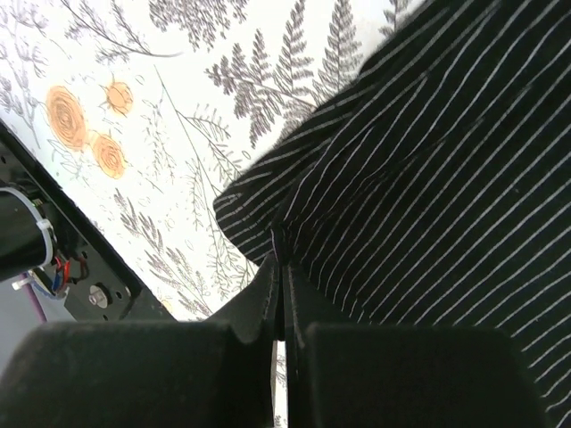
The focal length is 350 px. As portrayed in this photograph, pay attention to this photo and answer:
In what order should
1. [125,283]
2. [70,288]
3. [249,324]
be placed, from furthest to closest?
1. [70,288]
2. [125,283]
3. [249,324]

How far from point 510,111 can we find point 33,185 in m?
0.295

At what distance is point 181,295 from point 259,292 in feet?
0.463

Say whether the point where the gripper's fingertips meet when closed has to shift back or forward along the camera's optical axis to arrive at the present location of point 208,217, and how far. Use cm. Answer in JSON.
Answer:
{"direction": "forward", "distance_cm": 3.9}

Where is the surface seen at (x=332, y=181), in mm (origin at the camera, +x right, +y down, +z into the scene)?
(17, -14, 132)

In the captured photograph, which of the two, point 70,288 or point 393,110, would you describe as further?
point 70,288

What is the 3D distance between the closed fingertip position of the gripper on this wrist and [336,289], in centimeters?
2.8

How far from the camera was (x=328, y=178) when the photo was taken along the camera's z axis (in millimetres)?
132

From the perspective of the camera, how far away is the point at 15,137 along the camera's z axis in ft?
0.844

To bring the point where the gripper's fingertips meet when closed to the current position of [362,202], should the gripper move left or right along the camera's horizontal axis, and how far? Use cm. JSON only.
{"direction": "right", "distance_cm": 3.1}

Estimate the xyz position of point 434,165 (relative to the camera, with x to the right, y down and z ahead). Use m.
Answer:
(0.050, -0.018, 0.117)

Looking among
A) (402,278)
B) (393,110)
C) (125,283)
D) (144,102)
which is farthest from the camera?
(125,283)

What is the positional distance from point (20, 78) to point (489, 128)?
0.274m

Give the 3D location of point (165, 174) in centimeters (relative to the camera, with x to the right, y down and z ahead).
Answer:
(-6.6, -2.4, 19.2)

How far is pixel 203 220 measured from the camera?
0.190 m

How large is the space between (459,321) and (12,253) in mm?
274

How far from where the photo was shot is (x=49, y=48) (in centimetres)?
20.3

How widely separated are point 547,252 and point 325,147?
0.081 meters

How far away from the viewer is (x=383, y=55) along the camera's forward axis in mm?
117

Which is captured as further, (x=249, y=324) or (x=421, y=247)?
(x=421, y=247)

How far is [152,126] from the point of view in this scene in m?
0.185

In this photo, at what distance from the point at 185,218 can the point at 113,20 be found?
10.5 centimetres

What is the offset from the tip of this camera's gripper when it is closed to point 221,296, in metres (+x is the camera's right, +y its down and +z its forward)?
(-0.036, 0.027, 0.057)

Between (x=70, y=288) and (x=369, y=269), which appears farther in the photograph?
(x=70, y=288)

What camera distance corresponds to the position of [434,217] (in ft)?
0.404

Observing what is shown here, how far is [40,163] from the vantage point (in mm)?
252

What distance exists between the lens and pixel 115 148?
0.675ft
